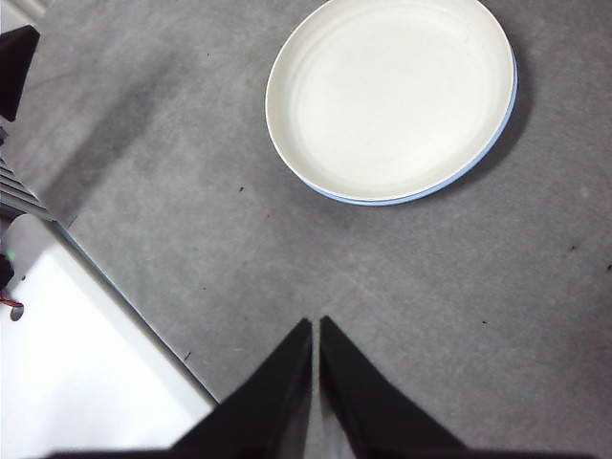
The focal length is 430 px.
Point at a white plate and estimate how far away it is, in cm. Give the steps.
Pixel: (392, 93)
Edge pixels: (266, 102), (513, 102)
Size in pixels = 513 - 266 = 247 px
Actual size ~ 20.4 cm
Depth = focal length * actual size / size in pixels = 430 * 20.4 / 247 = 35.5 cm
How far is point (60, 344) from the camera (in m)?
0.428
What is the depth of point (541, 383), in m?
0.279
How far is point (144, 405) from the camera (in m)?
0.374
